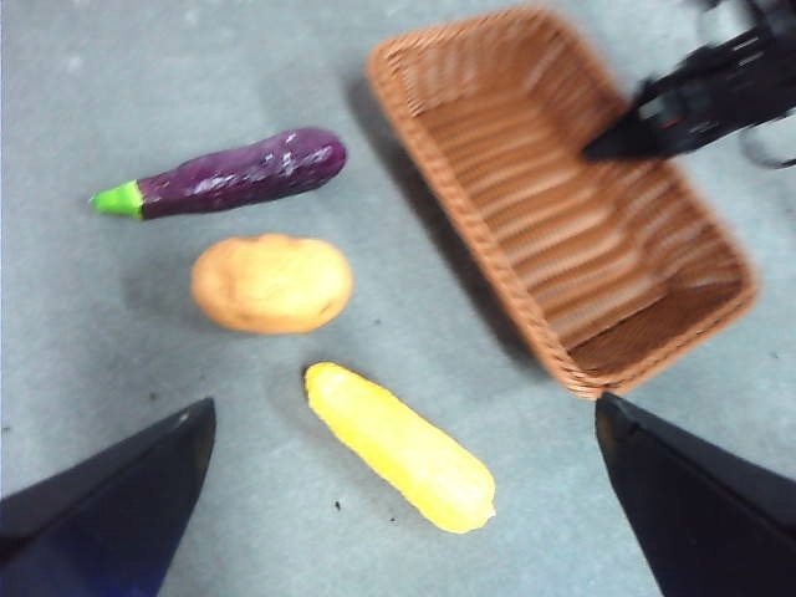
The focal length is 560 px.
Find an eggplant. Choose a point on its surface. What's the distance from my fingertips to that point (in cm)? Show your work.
Where the fingertips would meet: at (407, 413), depth ≈ 13.3 cm
Eggplant: at (243, 171), depth ≈ 37.8 cm
Forward = object depth − fingertip depth = 37.8 − 13.3 = 24.5 cm
Right of the fingertips ≈ -10.9 cm
Down from the fingertips ≈ -11.3 cm
Total distance = √(forward² + right² + down²) = √(24.5² + (-10.9)² + (-11.3)²) = 29.1 cm
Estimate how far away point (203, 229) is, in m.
0.388
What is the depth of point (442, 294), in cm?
41.8
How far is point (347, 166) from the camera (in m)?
0.446
